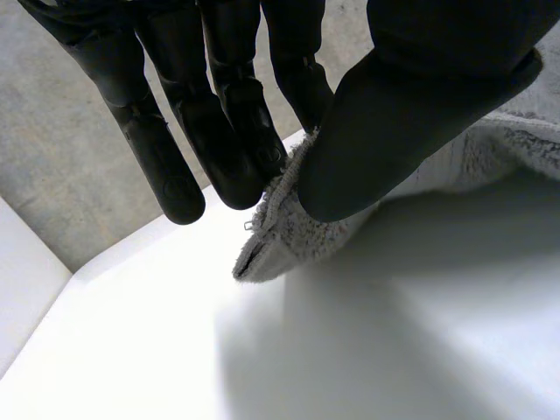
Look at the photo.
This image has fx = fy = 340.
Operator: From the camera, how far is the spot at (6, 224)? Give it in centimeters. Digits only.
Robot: 52
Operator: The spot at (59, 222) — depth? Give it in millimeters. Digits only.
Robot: 590
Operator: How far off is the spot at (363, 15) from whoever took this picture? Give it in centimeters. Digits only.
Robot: 64
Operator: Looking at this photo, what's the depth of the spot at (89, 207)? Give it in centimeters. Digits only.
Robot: 60
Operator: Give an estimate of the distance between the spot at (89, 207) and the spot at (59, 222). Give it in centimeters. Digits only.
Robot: 6
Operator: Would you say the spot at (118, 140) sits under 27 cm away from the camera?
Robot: No.
